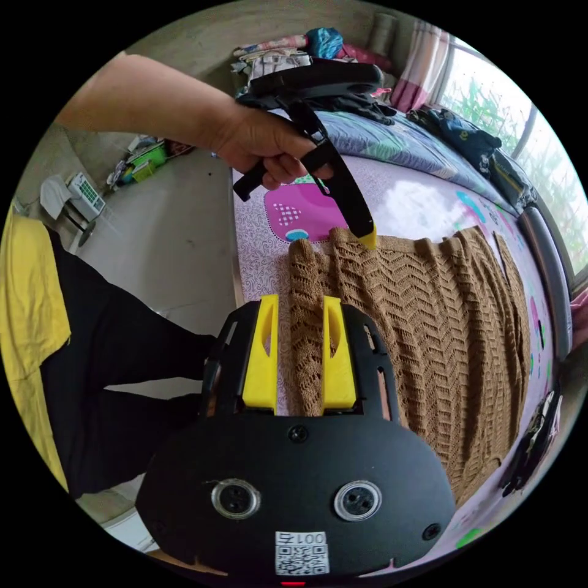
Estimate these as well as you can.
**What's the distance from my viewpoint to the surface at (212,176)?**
~48.2 inches

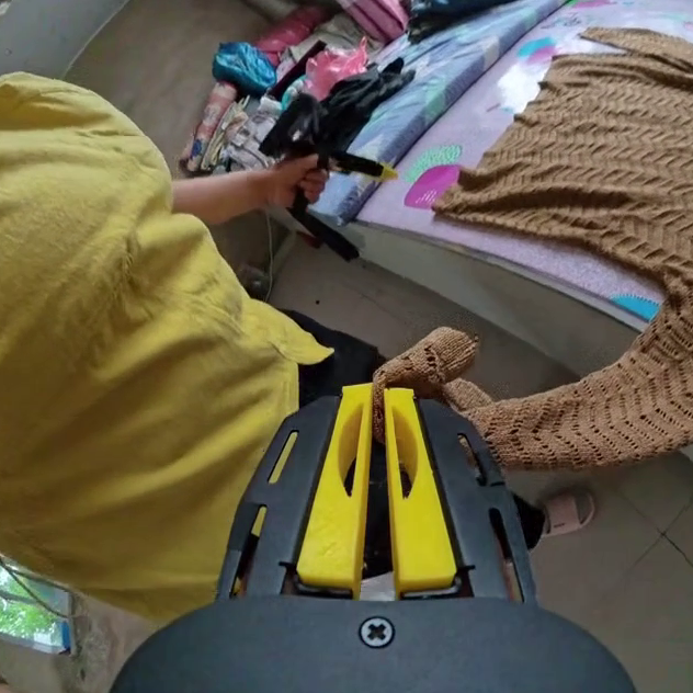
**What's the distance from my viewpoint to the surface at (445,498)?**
~2.7 inches

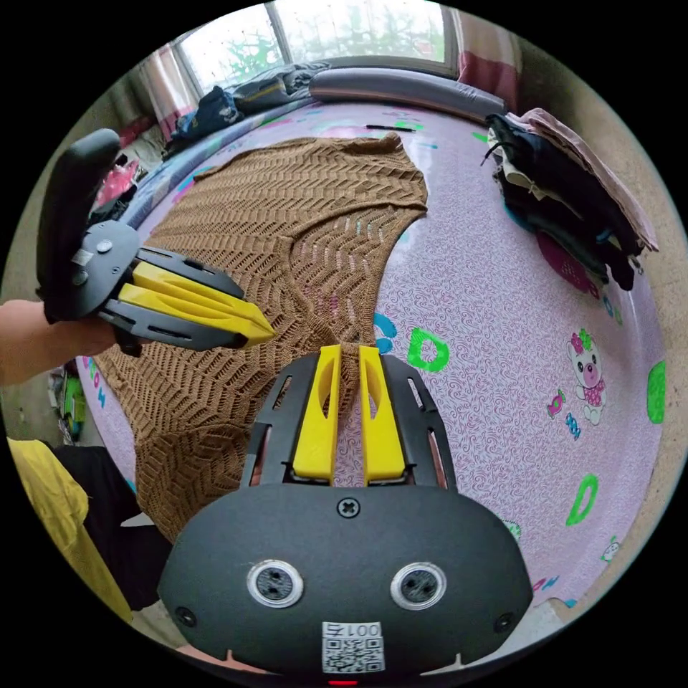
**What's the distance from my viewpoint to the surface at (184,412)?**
~6.6 inches

